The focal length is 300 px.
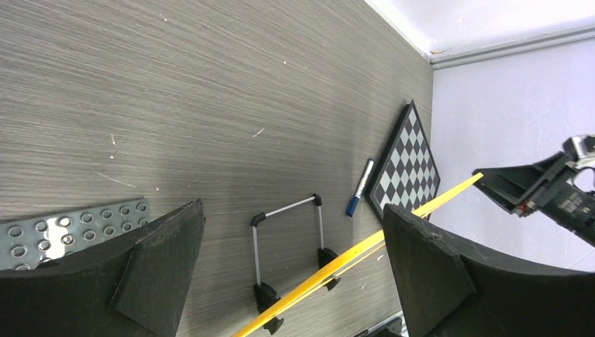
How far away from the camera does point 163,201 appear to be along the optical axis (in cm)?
33.4

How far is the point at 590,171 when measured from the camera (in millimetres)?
711

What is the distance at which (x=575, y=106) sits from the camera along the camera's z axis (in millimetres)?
737

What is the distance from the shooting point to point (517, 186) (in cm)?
47.0

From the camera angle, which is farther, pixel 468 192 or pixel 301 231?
pixel 468 192

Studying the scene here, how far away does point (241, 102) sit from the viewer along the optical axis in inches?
16.13

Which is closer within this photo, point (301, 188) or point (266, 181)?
point (266, 181)

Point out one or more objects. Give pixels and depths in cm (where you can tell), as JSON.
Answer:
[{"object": "blue-capped marker", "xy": [359, 187], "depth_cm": 62.1}, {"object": "grey studded baseplate", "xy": [71, 227], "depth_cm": 26.7}, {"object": "wire stand", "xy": [286, 208]}]

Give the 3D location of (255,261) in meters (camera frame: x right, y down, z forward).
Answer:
(-0.060, 0.129, 0.431)

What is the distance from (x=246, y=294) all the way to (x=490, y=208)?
0.747m

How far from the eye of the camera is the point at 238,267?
0.410m

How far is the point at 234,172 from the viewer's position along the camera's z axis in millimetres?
403

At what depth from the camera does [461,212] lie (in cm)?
89.3

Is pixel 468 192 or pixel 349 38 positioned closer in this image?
pixel 349 38

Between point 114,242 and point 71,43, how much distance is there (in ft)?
0.884

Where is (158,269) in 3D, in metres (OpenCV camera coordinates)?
(-0.046, 0.033, 0.099)

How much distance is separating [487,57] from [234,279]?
911 millimetres

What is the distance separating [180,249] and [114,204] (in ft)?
0.720
